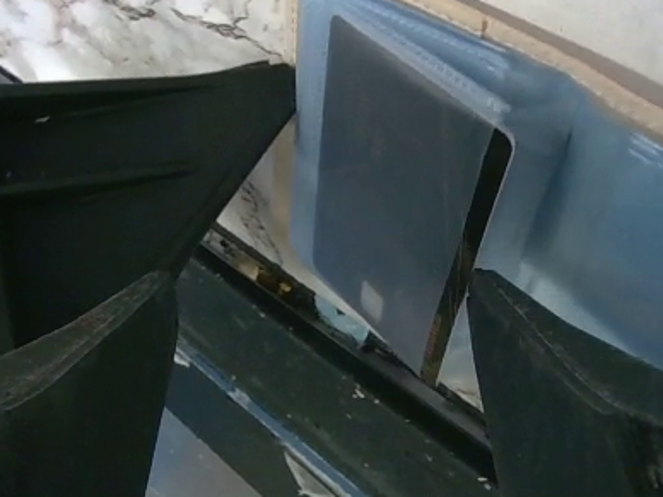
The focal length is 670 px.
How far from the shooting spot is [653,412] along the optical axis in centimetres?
7.1

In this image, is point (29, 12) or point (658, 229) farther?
point (29, 12)

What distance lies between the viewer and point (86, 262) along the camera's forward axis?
159mm

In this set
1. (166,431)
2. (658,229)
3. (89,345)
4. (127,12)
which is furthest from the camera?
(166,431)

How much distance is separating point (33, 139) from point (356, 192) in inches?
3.15

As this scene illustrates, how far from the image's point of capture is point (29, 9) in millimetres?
272

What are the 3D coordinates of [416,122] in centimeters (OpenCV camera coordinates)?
(1.9, -2.8, 14.9)

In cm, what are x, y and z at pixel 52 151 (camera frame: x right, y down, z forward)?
(-6.7, -2.3, 16.1)

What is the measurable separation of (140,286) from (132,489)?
0.037 m

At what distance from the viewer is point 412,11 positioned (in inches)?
5.56

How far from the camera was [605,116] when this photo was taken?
0.420ft

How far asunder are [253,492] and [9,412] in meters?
0.291

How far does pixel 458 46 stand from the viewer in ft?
0.444

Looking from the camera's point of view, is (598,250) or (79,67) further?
(79,67)

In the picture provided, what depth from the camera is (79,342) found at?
10.2 centimetres

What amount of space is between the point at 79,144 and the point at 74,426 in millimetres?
90

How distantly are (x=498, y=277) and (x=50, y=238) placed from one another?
102 millimetres

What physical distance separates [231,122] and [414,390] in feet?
0.404

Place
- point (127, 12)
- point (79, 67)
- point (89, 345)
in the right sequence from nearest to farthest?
1. point (89, 345)
2. point (127, 12)
3. point (79, 67)

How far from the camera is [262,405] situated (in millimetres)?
303

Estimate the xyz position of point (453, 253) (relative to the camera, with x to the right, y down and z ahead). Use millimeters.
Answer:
(29, 1, 160)

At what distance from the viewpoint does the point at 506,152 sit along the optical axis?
136mm

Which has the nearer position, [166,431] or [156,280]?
[156,280]
